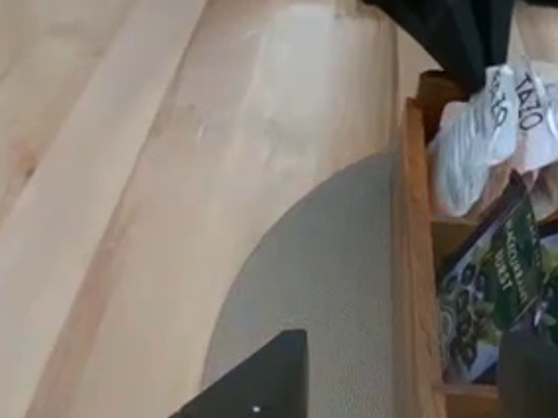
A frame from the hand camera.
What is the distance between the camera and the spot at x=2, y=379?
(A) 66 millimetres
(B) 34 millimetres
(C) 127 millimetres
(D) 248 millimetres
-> D
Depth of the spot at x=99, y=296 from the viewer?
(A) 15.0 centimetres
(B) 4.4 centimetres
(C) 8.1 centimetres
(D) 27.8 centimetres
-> D
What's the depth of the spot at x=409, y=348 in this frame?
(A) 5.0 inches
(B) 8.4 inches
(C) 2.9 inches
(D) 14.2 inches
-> B
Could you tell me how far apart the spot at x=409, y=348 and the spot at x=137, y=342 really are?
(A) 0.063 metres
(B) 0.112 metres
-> B
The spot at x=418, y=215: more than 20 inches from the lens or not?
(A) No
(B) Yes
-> A
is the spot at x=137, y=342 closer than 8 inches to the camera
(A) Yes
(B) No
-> B
